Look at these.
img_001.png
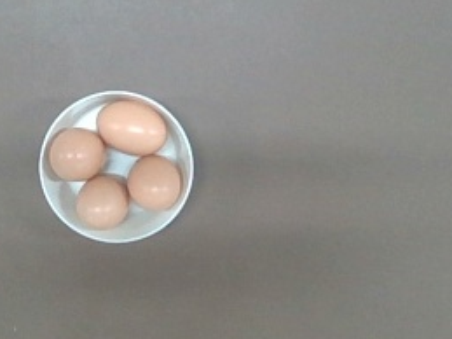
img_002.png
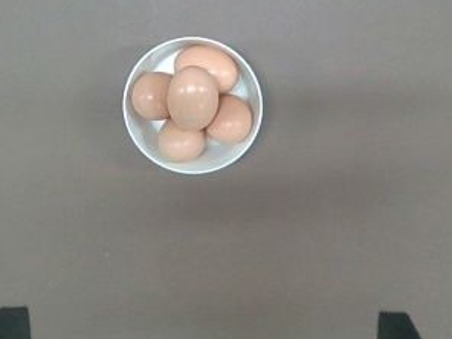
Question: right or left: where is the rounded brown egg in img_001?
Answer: left

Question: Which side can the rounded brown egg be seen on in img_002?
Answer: left

